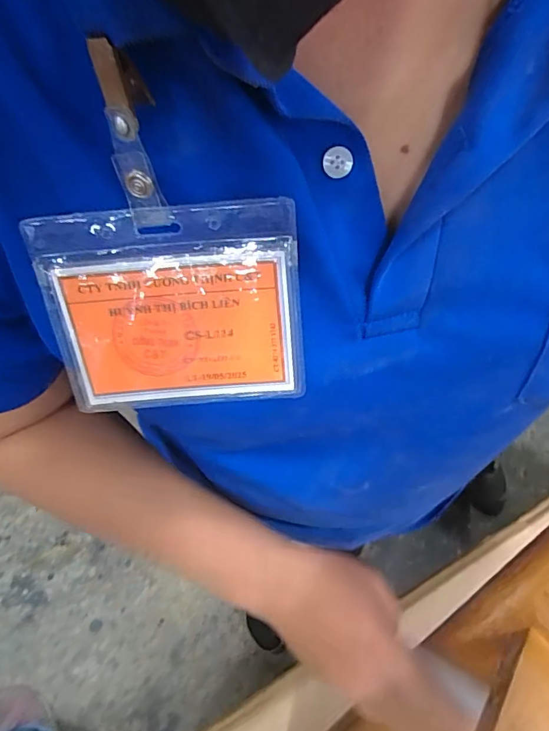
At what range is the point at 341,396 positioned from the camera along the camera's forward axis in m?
0.229

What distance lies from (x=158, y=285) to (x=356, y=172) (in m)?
0.090

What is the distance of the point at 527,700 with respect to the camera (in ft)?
0.717

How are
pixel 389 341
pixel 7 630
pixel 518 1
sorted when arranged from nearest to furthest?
pixel 518 1
pixel 389 341
pixel 7 630

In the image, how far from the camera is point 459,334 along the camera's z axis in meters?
0.210

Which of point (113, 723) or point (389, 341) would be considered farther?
point (113, 723)

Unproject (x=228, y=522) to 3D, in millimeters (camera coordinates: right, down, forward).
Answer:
(-32, 109, 327)

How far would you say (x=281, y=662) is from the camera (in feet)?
3.534

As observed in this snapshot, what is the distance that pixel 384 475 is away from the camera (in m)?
0.296

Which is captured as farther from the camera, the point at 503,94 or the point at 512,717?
the point at 512,717

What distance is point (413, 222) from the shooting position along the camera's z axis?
17.7cm

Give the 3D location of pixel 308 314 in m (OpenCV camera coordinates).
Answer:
(0.014, -0.021, 0.195)

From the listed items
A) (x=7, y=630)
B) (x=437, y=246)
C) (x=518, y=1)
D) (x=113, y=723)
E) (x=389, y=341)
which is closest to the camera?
(x=518, y=1)

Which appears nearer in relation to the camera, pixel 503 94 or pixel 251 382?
pixel 503 94

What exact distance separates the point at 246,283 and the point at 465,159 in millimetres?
89

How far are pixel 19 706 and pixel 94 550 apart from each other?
13.79 inches

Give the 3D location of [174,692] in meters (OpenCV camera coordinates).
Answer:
(-0.232, 0.756, 1.089)

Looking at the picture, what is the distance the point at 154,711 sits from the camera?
1.070 meters

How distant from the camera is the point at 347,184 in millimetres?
187

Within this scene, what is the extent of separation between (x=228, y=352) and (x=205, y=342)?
0.011 metres

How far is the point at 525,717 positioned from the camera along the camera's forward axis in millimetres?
213

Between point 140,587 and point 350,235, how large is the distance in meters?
1.243

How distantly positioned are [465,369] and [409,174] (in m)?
0.091
